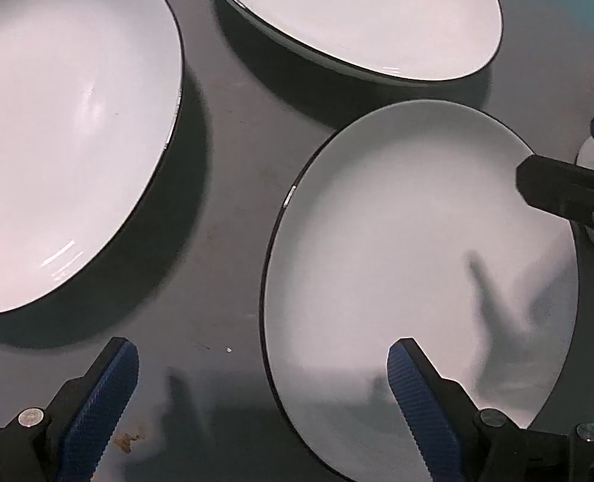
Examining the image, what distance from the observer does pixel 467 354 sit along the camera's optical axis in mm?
175

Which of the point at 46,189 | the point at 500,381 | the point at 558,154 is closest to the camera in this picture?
the point at 46,189

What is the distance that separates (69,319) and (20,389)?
1.82 inches

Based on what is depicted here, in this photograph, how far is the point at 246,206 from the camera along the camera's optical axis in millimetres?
160

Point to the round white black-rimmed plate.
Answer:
[420, 293]

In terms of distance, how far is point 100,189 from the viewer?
0.454ft

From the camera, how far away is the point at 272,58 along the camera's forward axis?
169 mm

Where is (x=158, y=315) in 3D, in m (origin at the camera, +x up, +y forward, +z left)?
(-0.031, 0.146, 0.058)

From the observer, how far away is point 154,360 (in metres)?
0.142

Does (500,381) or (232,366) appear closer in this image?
(232,366)

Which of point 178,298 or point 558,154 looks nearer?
point 178,298

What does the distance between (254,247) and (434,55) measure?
0.147 metres

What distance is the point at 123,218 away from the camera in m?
0.133

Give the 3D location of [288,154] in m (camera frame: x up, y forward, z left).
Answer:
(0.039, 0.167, 0.004)

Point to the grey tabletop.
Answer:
(228,173)

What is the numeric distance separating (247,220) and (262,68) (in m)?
0.076

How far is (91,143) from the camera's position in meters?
0.140

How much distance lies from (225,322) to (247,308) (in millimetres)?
11

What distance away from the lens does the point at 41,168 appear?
0.439 ft
